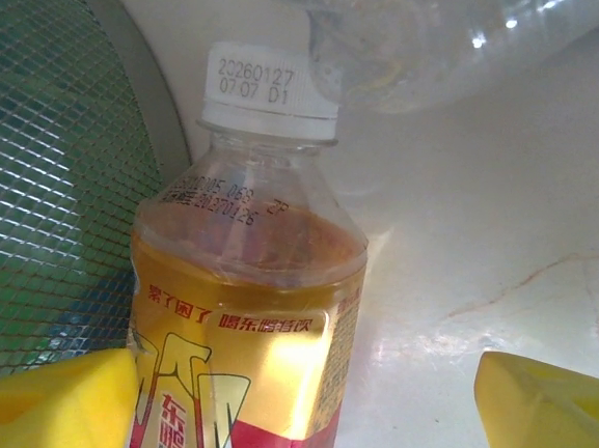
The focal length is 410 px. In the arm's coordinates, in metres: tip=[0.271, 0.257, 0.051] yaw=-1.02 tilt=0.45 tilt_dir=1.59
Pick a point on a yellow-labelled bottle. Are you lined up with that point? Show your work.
Yellow-labelled bottle: pixel (248, 252)
Spot straight below the gripper: (309, 371)
Gap right in the picture ≈ -0.009 m
Gap up in the picture ≈ 0.031 m
Picture right, in the arm's axes = (cos(yaw), sin(yaw)) = (cos(-1.02), sin(-1.02)) = (0.523, -0.852)
Picture up, in the arm's axes = (-sin(yaw), cos(yaw)) = (0.852, 0.523)
Move = gap right × picture right + gap up × picture up = -0.009 × (0.523, -0.852) + 0.031 × (0.852, 0.523) = (0.022, 0.024) m
New position = tip + move = (0.271, 0.257) + (0.022, 0.024) = (0.293, 0.281) m
Distance to move = √(0.022² + 0.024²) = 0.033 m
Lined up (within 0.02 m)? 0.033 ≥ 0.02, so no
